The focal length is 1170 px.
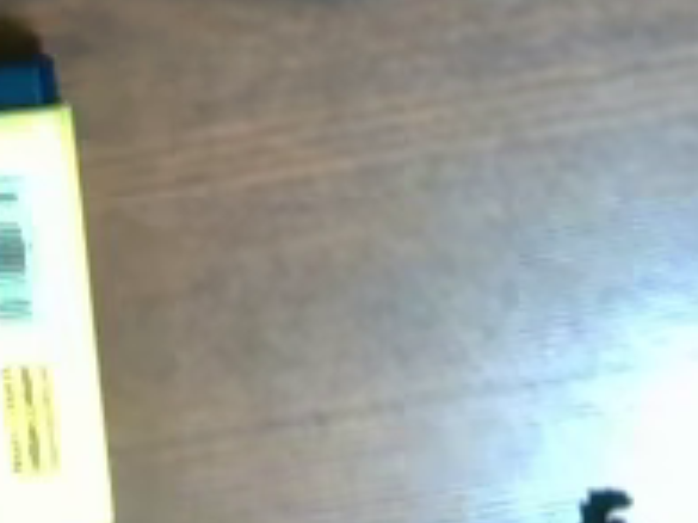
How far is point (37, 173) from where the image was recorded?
181 mm

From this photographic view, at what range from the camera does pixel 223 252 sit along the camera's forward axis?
0.667ft

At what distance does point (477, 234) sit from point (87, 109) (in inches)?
2.79

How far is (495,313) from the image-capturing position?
0.700ft

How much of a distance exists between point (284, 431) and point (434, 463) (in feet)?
0.092

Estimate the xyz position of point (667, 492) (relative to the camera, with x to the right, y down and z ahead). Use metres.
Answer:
(0.057, 0.041, 0.229)

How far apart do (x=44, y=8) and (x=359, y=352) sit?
0.269 ft

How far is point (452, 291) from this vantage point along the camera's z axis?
0.211 m

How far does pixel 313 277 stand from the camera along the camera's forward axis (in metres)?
0.207

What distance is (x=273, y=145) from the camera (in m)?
0.199

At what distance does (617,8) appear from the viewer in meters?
0.200

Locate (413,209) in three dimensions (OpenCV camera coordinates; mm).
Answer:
(10, -9, 206)

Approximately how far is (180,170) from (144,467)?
0.056m

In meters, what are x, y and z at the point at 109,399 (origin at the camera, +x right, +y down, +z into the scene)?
(-0.044, 0.025, 0.209)

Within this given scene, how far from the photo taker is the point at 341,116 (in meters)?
0.199

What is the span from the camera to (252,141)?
19.8cm

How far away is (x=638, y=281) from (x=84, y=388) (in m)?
0.098
